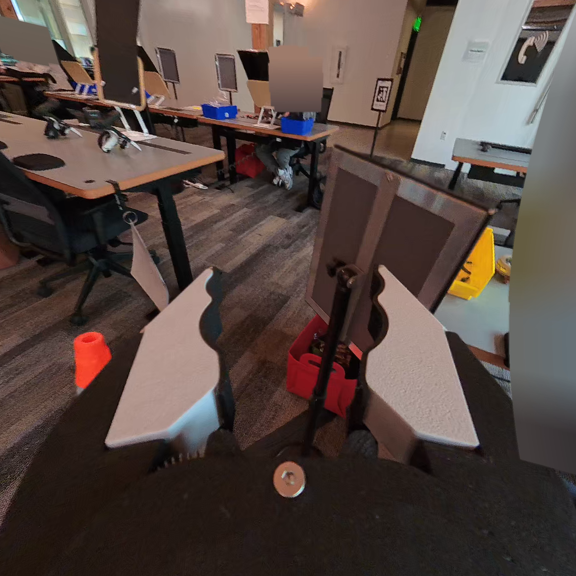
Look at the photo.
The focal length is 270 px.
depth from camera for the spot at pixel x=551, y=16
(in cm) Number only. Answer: 313.1
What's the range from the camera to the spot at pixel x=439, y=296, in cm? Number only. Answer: 31.8
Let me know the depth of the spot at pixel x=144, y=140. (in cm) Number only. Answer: 155.4
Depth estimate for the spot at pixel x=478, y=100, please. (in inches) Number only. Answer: 150.5
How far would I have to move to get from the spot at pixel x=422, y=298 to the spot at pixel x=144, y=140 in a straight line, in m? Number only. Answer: 1.766
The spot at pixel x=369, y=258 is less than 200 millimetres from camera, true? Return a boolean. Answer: False
